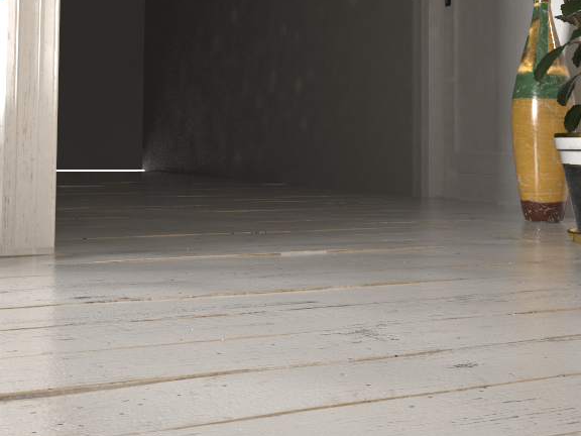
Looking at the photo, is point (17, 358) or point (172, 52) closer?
point (17, 358)

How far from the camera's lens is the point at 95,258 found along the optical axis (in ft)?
6.43

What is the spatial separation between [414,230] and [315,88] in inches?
112

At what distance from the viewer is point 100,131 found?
8.29 m

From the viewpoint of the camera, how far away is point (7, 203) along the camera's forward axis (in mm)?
2082

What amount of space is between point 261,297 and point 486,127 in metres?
2.97

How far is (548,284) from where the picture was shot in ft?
5.71

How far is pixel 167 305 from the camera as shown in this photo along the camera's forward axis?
143cm

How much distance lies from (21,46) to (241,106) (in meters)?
4.38

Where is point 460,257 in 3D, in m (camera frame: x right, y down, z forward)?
(0.39, 0.09, 2.10)

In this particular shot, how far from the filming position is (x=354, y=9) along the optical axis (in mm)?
5025

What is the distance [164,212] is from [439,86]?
1.85 m

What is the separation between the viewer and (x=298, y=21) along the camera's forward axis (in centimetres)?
563

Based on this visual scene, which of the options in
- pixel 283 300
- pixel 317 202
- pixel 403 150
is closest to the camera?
pixel 283 300

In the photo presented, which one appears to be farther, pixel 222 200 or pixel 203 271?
pixel 222 200

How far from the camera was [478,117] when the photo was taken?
432 cm

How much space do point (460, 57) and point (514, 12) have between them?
1.40 feet

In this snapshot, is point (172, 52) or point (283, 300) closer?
point (283, 300)

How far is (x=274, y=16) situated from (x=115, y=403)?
17.2ft

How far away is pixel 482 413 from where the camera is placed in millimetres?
898

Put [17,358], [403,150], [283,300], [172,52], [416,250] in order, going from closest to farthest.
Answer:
1. [17,358]
2. [283,300]
3. [416,250]
4. [403,150]
5. [172,52]

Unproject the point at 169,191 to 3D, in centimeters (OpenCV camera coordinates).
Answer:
(-64, -14, 477)

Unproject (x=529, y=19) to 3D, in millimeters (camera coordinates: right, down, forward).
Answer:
(1070, -886, 3979)
